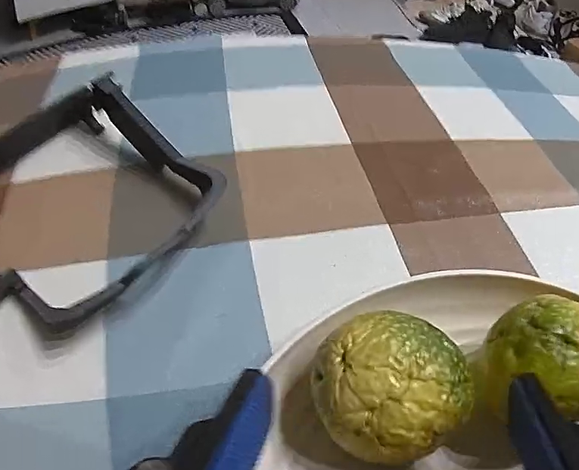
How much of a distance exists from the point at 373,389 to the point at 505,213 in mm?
152

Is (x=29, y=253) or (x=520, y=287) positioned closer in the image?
(x=520, y=287)

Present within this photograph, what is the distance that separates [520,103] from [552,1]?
1.88 metres

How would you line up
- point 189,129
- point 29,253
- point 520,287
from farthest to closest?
point 189,129
point 29,253
point 520,287

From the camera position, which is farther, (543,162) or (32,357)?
(543,162)

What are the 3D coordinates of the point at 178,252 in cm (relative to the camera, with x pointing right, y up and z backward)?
(-4.8, -0.7, -19.9)

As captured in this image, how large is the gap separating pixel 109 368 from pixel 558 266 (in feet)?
0.68

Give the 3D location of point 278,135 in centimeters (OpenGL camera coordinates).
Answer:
(-0.7, 5.5, -25.6)

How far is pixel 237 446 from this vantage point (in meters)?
0.09

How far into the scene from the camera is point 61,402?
150mm

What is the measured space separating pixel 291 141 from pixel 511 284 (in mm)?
143

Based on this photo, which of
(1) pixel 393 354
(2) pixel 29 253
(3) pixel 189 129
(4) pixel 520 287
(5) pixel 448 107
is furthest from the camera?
(5) pixel 448 107

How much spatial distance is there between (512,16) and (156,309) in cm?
164.0

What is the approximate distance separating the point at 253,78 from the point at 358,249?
0.16 m

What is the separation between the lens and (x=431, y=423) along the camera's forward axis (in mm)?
112

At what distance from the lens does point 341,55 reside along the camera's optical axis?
1.079ft

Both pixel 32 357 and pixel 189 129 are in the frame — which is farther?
pixel 189 129

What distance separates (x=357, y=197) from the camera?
0.23 metres

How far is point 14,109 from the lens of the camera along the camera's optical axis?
27.3 centimetres

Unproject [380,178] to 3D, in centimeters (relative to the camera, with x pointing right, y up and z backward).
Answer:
(4.6, 2.9, -23.6)

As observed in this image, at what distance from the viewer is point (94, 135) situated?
25.2 centimetres

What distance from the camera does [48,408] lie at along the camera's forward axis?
148mm

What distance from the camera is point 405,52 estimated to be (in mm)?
344
